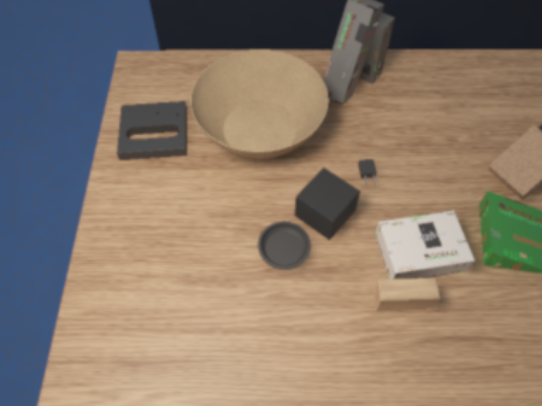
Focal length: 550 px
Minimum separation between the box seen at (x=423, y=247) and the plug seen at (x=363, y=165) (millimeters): 75
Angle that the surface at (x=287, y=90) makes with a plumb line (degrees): 36
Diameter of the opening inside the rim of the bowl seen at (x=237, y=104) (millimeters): 202
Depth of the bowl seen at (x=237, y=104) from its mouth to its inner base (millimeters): 73
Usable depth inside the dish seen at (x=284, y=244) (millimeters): 10
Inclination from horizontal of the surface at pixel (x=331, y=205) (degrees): 0
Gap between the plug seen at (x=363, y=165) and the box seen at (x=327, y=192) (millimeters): 42
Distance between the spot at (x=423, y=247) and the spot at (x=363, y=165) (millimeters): 159
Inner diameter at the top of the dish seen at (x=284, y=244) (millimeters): 64
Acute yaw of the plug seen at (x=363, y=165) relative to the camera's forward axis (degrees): 5
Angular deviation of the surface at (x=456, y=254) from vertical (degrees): 89
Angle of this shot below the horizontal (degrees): 58
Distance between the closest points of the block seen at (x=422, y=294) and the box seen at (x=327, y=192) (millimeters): 90
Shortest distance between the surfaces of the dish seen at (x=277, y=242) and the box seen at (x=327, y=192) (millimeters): 14
